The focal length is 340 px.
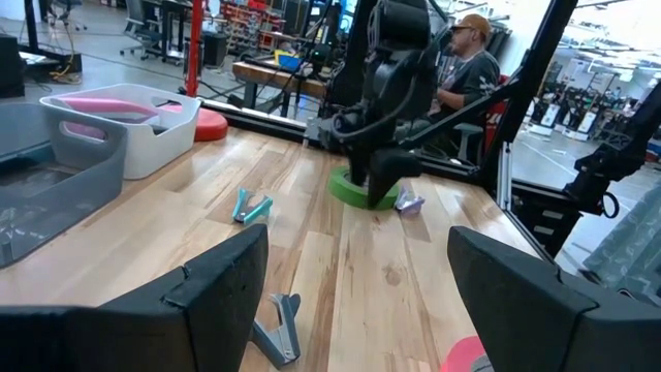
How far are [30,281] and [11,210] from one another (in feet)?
0.197

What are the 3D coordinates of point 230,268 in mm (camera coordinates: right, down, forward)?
(-23, 18, 77)

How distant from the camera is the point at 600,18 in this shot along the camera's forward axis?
11.844 ft

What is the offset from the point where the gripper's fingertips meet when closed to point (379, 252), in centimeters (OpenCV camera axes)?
(5.0, 6.3, 32.3)

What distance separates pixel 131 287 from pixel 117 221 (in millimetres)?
109

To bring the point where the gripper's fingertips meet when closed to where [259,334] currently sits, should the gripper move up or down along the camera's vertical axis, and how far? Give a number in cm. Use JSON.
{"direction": "down", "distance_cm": 9.4}

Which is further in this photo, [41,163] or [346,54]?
[346,54]

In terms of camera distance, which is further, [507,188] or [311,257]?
[507,188]

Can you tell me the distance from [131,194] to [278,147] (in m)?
0.330

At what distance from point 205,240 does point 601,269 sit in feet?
8.334

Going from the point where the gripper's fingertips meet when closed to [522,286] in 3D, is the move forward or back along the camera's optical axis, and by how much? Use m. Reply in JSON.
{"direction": "back", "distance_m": 0.038}

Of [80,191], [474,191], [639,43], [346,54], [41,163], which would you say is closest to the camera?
[80,191]

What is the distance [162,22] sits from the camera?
4701 millimetres

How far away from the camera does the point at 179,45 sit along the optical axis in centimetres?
485.4

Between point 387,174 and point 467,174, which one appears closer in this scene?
point 387,174

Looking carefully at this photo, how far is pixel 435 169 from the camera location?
0.775 meters

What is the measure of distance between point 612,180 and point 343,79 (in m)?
0.652

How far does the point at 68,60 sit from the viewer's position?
11.845ft

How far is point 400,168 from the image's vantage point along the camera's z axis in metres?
0.427

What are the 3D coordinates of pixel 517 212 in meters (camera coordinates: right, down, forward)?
(0.438, 0.055, 0.788)

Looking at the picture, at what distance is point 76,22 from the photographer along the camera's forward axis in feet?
15.692

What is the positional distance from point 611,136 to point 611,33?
4.059 metres

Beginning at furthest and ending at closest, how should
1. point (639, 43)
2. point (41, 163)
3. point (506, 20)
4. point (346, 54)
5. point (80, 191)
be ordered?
point (639, 43), point (506, 20), point (346, 54), point (41, 163), point (80, 191)

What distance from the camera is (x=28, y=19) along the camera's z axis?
11.439 feet

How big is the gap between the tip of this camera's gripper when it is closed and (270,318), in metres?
0.219

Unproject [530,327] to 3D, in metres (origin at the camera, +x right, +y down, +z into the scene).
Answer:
(0.041, 0.029, 0.069)

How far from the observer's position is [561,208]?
77.9 cm
